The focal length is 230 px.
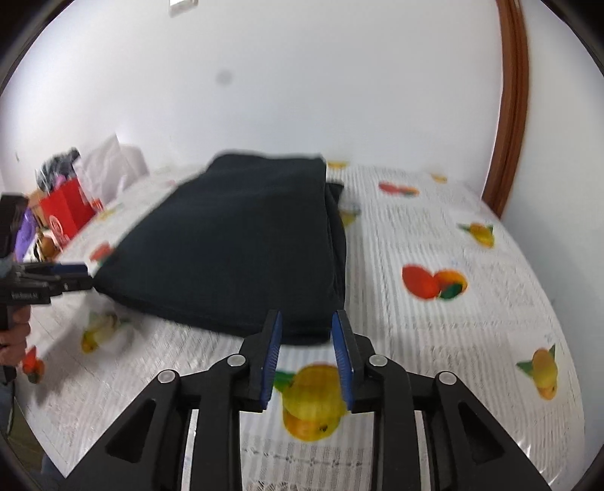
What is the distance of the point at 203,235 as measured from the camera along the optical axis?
201 mm

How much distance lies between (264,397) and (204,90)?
626 mm

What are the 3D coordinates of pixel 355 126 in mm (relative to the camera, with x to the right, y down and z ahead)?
(109, -294, 454)

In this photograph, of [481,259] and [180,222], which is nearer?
[180,222]

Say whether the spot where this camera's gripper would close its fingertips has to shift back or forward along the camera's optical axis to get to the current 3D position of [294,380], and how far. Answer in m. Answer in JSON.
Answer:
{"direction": "forward", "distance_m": 0.030}

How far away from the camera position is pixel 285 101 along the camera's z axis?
0.435 metres

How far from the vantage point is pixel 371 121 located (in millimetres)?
441

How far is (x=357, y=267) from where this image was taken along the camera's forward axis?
9.87 inches

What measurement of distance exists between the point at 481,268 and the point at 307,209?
23.9cm

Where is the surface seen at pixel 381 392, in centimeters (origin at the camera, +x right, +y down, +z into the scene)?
(2.4, 4.3, 6.3)

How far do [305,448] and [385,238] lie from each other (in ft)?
0.830

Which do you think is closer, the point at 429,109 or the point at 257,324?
the point at 257,324

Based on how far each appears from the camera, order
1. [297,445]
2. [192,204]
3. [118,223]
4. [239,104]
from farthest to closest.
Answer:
[239,104] → [118,223] → [192,204] → [297,445]

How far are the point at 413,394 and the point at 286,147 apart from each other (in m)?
0.549

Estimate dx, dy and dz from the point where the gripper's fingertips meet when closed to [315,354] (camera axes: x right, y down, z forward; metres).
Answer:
(0.006, 0.041, 0.047)

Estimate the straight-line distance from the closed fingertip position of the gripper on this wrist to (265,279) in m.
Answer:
0.055

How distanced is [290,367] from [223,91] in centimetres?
57.7

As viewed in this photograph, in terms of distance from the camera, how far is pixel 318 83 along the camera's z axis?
15.73 inches

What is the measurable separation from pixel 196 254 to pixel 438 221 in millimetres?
339

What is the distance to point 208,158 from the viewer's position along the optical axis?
0.542 m

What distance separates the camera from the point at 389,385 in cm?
6.3

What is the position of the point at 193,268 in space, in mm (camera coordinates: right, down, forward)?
(-95, 9, 179)

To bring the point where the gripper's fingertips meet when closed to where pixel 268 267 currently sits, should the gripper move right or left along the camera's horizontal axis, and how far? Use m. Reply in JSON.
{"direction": "left", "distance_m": 0.030}

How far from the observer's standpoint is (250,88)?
41.9 centimetres

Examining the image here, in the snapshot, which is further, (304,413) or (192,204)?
(192,204)

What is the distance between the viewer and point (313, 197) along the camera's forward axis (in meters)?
0.228

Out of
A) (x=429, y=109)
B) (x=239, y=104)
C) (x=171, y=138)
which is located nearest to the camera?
(x=429, y=109)
